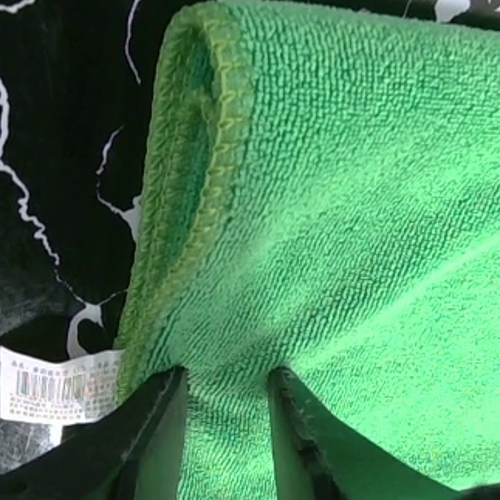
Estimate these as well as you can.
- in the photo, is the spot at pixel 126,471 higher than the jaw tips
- No.
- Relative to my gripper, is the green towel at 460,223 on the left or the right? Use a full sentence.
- Aligning the TCP with the green towel at 460,223 requires a shift to the right.
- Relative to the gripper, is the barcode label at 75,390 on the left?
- yes
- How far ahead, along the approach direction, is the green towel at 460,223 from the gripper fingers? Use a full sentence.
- Moving straight along its axis, the tool tip reaches the level of the green towel at 460,223 after 0.020m.
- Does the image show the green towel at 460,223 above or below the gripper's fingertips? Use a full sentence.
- The green towel at 460,223 appears above the gripper's fingertips in the image.
